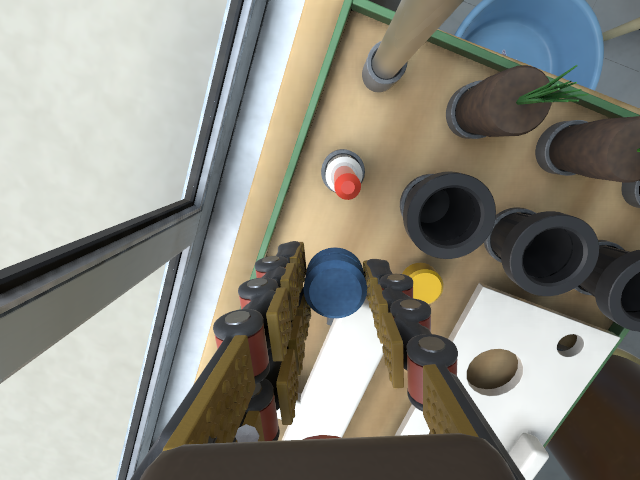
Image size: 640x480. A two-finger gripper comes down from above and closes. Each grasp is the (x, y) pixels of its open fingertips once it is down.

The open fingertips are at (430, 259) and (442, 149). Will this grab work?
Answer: Yes

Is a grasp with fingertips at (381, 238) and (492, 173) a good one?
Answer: Yes

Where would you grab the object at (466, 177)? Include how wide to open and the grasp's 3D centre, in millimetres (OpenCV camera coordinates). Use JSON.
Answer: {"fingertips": [[403, 251], [469, 159]], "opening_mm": 74, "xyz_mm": [78, -22, 230]}

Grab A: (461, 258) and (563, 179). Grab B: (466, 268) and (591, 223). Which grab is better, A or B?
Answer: B

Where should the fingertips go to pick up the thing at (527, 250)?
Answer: [[495, 286], [560, 194]]

